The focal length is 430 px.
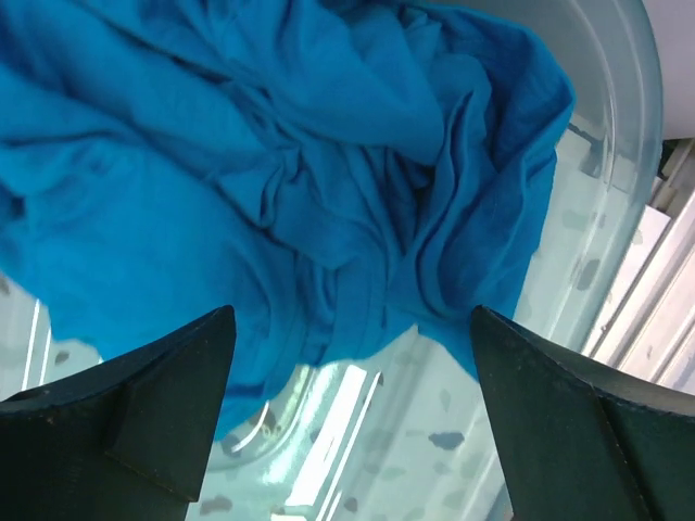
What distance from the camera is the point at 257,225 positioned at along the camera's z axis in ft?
0.554

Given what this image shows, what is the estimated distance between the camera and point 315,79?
0.143 meters

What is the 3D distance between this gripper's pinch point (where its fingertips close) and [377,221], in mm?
44

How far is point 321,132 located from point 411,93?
0.035 m

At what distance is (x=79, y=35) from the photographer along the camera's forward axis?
139 mm

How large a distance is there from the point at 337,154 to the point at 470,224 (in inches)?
2.29

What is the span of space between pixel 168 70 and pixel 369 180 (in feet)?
0.268

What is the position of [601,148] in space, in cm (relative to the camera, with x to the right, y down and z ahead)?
(12.6, -6.1, 21.7)

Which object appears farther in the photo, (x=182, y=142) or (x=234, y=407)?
(x=234, y=407)

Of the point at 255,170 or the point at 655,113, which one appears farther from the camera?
the point at 655,113

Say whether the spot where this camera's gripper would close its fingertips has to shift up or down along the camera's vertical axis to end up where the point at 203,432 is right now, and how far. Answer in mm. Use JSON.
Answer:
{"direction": "down", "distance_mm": 28}

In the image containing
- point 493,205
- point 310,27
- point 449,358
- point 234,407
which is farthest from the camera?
point 449,358

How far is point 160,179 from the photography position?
15.4cm

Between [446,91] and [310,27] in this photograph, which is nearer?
[310,27]

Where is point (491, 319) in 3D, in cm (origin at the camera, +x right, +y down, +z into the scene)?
(4.1, 1.6, 12.9)

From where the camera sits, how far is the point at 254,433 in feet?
0.772

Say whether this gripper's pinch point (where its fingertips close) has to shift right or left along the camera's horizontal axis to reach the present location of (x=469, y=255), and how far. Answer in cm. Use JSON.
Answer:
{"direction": "right", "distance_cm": 4.4}

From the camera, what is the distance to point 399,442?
247 mm

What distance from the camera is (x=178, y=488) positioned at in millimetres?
102

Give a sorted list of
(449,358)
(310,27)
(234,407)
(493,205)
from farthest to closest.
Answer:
(449,358) > (234,407) > (493,205) > (310,27)

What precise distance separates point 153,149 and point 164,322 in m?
0.066

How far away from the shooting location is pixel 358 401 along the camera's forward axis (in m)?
0.236

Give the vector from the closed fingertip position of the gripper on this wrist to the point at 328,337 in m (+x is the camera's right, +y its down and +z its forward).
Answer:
(-0.011, 0.013, 0.040)

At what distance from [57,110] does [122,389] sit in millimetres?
112

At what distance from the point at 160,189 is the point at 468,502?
0.250 metres

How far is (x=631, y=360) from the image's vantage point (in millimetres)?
247

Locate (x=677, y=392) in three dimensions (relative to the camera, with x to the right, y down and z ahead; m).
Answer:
(0.057, 0.022, 0.075)
